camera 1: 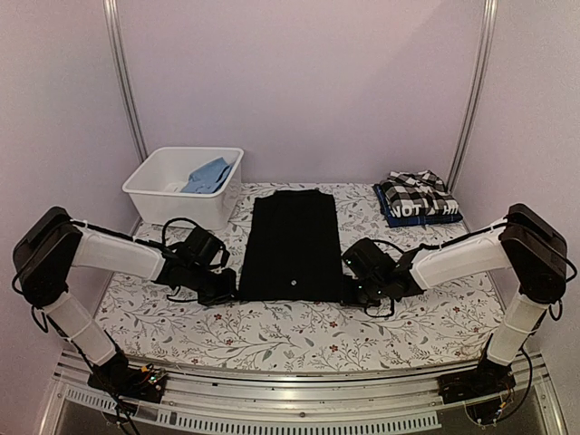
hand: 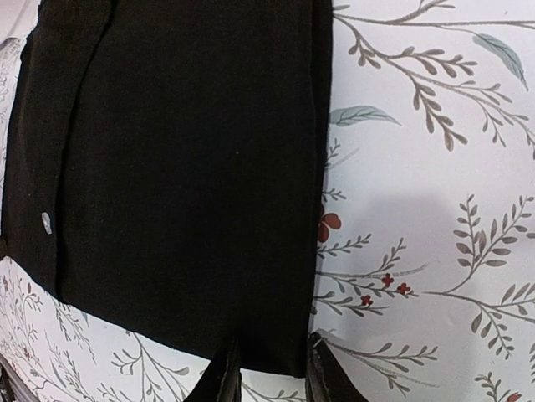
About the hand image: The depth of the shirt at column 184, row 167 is 11.2 cm.
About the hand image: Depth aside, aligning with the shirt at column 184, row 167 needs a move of 3.6 cm left and 5.1 cm up.
